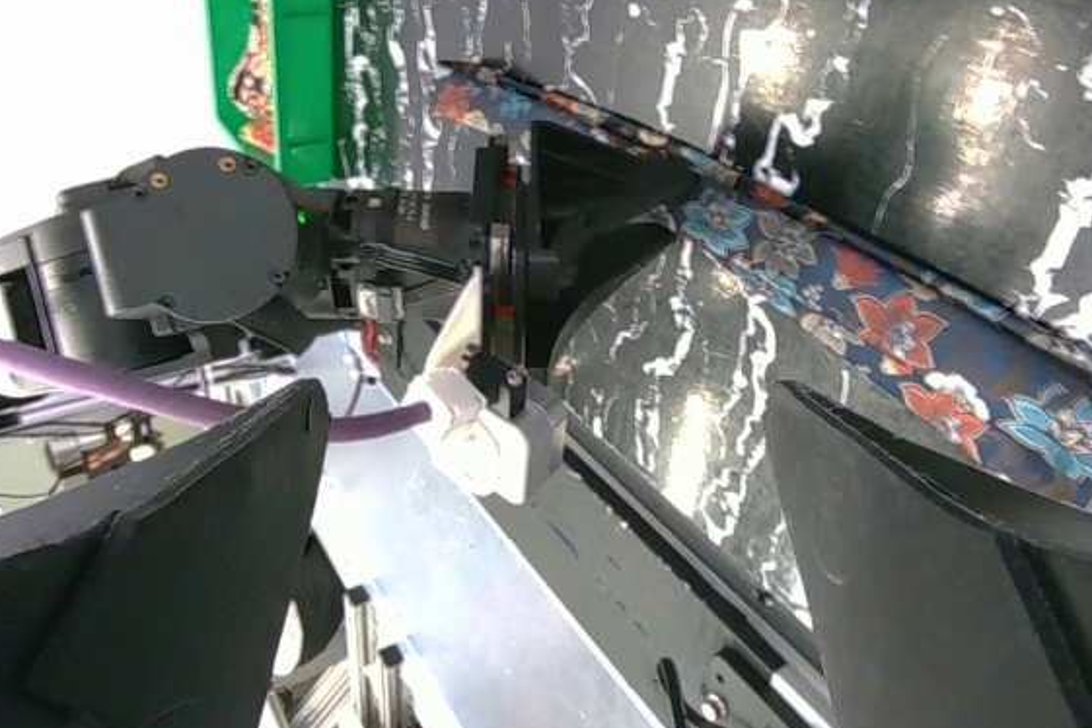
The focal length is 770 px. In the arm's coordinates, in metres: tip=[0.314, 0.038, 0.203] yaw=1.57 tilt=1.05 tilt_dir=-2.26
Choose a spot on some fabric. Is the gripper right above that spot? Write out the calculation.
Fabric: at (1034, 407)
Where the gripper would land: (1007, 254)
Gap right in the image ≈ 0.021 m
Gap up in the image ≈ -0.047 m
Image right, in the arm's axes = (cos(yaw), sin(yaw)) = (cos(1.57), sin(1.57)) = (0.001, 1.000)
Image up, in the arm's axes = (-sin(yaw), cos(yaw)) = (-1.000, 0.001)
Move = gap right × image right + gap up × image up = 0.021 × (0.001, 1.000) + (-0.047) × (-1.000, 0.001) = (0.047, 0.021) m
Goal = tip + move = (0.314, 0.038) + (0.047, 0.021) = (0.361, 0.059) m
Distance to move = √(0.047² + 0.021²) = 0.051 m
Lined up (within 0.02 m)? 0.051 ≥ 0.02, so no
